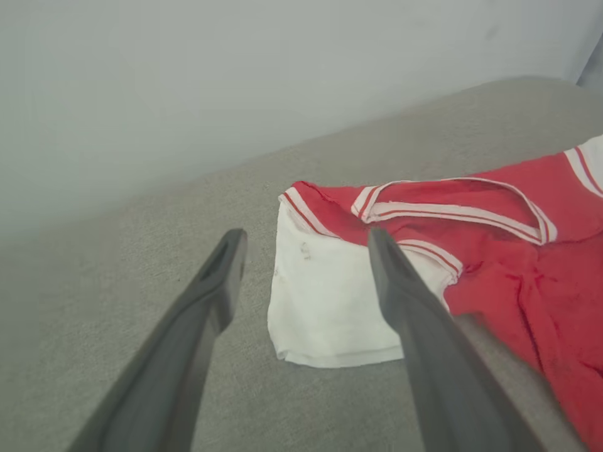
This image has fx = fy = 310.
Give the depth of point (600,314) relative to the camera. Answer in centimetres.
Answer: 18.9 cm
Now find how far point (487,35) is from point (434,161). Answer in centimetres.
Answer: 48.8 cm
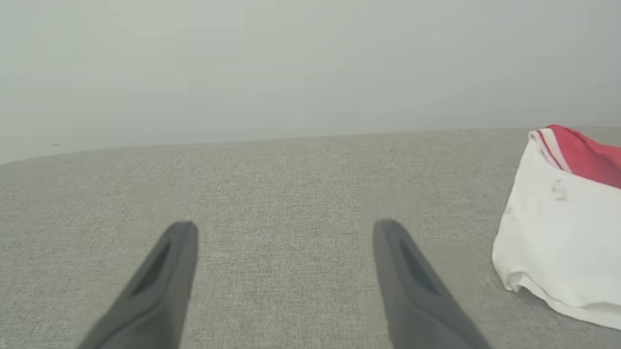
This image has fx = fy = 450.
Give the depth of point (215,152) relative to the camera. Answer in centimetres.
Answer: 42.5 cm
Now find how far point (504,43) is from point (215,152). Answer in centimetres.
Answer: 38.3 cm
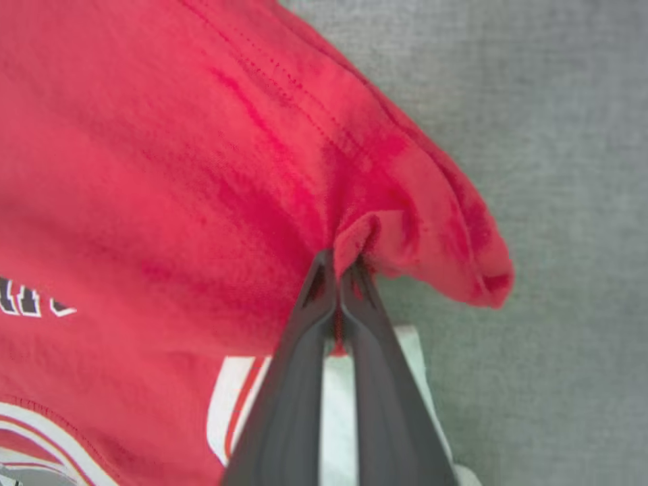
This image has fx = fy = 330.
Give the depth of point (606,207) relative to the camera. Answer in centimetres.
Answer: 10.6 cm
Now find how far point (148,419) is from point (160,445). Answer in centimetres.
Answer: 1.6 cm
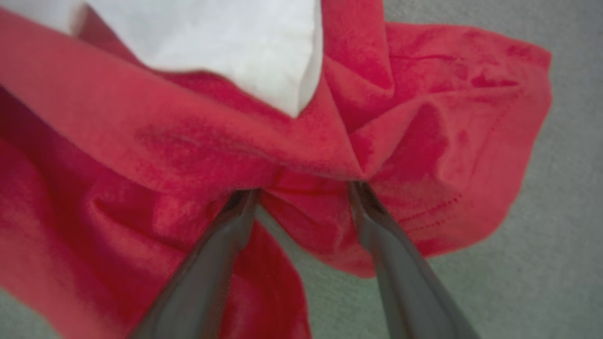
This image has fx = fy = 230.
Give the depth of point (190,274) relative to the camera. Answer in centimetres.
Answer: 6.2 cm
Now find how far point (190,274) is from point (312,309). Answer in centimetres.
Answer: 6.3 cm
